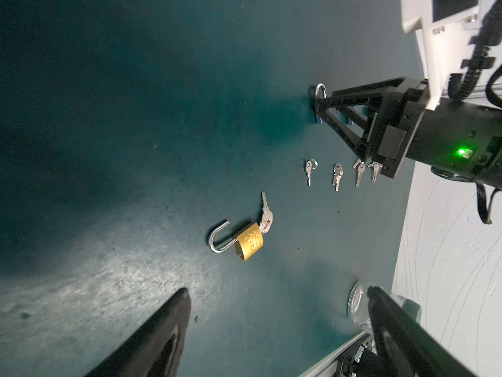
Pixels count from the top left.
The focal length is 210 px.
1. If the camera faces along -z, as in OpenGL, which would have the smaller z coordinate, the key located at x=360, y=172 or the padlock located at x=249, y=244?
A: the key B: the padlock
A
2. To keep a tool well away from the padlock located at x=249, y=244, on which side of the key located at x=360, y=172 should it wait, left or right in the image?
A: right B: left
A
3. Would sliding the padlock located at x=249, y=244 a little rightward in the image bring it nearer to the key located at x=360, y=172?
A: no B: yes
B
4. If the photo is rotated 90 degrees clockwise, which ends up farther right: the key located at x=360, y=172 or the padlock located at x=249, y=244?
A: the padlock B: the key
B
